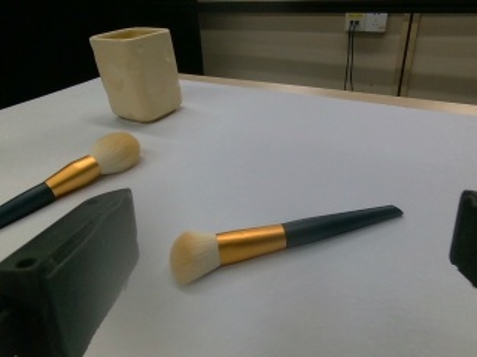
Question: Sweeping a ruler's edge top-to-bottom across the picture, which object does it meet first, the cup @ (133, 51) or the brush @ (203, 250)?
Answer: The cup.

Question: If y grows downward from the top of the photo, does the brush @ (203, 250) have a bigger y than the cup @ (133, 51)?
Answer: Yes.

